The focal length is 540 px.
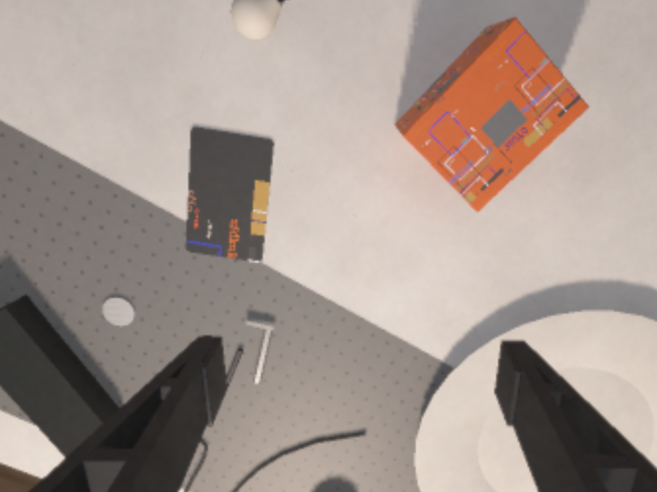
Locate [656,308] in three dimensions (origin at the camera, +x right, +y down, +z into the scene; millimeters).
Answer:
(244, 46, 384)

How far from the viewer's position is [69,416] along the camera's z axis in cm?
40.4

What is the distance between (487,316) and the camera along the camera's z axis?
39.2 centimetres

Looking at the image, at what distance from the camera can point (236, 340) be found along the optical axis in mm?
406

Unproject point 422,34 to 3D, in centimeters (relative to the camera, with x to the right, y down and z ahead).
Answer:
(5.8, -12.8, 33.9)

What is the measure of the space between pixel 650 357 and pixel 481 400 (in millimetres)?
129

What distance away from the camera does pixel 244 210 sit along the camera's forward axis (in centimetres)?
37.6

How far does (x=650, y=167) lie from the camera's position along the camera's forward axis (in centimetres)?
35.4

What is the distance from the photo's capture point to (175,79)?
354 millimetres

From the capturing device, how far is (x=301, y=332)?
402mm

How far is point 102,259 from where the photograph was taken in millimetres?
392
